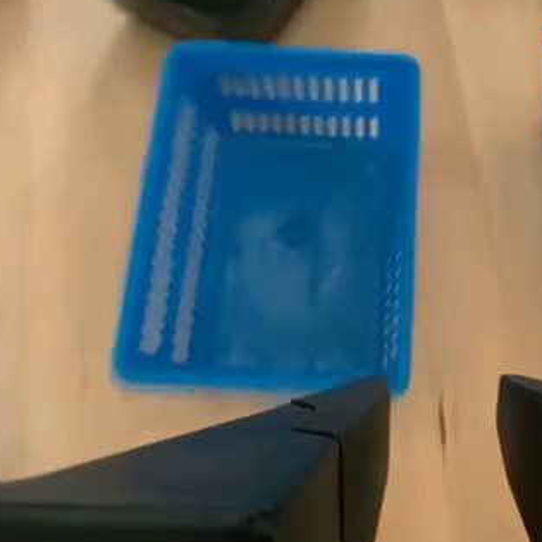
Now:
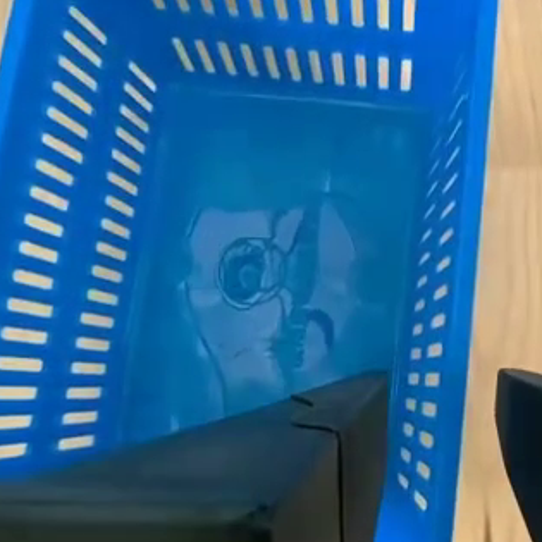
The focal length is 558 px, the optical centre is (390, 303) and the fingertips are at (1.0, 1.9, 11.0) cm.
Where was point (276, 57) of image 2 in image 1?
[294, 121]
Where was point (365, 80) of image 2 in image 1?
[349, 132]
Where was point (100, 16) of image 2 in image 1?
[196, 101]
